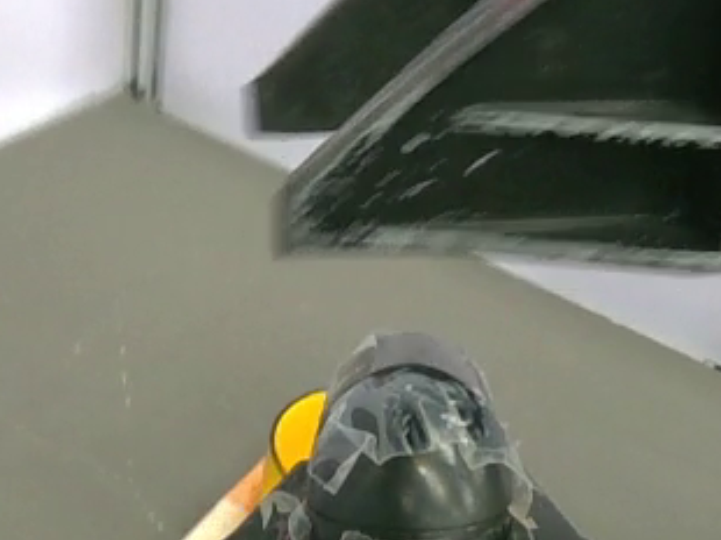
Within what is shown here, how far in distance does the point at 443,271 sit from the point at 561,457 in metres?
0.222

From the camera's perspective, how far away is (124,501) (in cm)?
52.5

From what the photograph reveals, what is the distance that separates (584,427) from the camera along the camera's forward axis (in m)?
0.657

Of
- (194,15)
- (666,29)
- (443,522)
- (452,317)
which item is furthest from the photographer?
(194,15)

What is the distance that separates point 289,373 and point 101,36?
0.466 metres

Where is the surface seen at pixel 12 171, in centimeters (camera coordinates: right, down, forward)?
(-29.3, -8.2, 79.2)

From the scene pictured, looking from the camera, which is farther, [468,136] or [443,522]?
[468,136]

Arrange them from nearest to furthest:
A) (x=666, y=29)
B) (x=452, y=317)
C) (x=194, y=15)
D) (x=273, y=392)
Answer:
(x=666, y=29), (x=273, y=392), (x=452, y=317), (x=194, y=15)

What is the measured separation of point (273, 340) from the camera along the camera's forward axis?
67.1 cm

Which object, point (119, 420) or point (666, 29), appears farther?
point (119, 420)

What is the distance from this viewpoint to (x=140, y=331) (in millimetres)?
653

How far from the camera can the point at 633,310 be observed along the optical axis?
2.762 ft

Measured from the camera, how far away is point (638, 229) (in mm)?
166

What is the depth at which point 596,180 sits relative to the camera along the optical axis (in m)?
0.164

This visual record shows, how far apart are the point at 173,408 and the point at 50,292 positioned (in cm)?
14.6

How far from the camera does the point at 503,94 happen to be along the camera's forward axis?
0.510 ft

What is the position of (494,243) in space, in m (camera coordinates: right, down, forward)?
(0.024, -0.005, 0.165)

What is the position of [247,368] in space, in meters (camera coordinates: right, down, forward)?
(-0.079, 0.070, 0.641)

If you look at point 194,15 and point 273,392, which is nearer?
point 273,392

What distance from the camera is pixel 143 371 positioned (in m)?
0.619

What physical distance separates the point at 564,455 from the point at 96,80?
0.609 meters

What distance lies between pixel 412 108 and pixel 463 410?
0.191ft

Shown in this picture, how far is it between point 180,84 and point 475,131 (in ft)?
2.849
